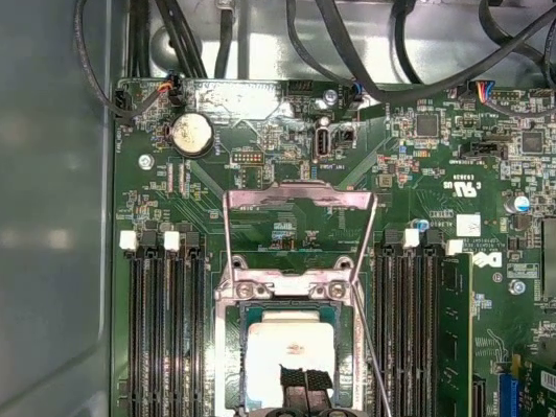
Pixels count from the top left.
lens-to-pixel (118, 138) distance: 21.4 cm.
Euclidean distance the socket at (227, 363) to the board at (439, 204): 13.8 cm.
camera depth of the socket at (227, 363): 20.6 cm.
pixel (138, 336) distance from pixel (455, 24): 24.4 cm.
depth at the board at (439, 204): 21.9 cm.
pixel (213, 87) depth: 21.9 cm.
closest between pixel (455, 24) and pixel (138, 336): Pixel (138, 336).
